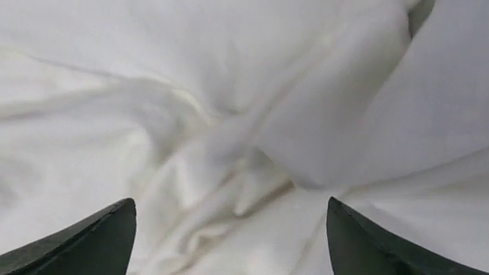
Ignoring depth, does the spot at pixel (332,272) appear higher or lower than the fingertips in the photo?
In the photo, the spot at pixel (332,272) appears lower than the fingertips.
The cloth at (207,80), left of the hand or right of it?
Easy: left.
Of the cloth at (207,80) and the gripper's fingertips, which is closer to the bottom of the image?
The gripper's fingertips are nearer the bottom of the image than the cloth at (207,80).
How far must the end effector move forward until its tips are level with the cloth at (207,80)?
66mm along the approach axis.
